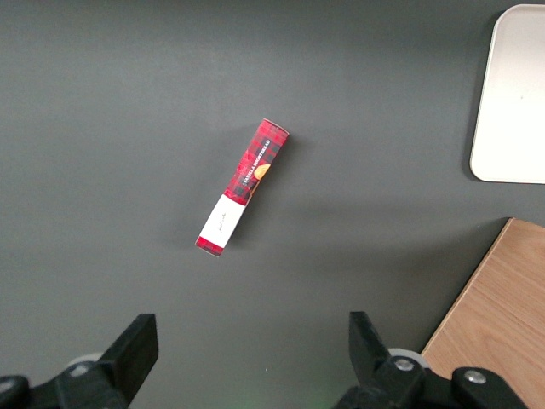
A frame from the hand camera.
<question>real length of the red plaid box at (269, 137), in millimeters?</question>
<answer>Roughly 214 millimeters.</answer>
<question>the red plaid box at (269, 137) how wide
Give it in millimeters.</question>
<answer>Around 37 millimeters across.</answer>
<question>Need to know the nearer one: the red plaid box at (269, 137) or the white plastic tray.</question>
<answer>The red plaid box is closest.</answer>
